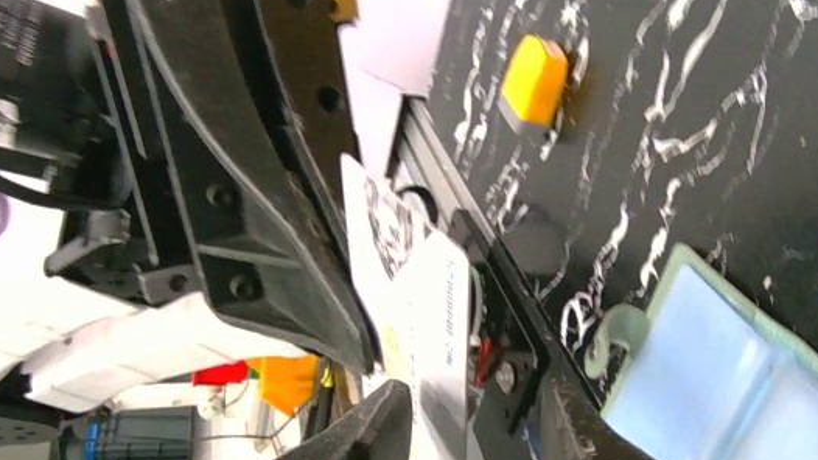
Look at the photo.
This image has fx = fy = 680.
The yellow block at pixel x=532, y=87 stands 2.1 centimetres high.
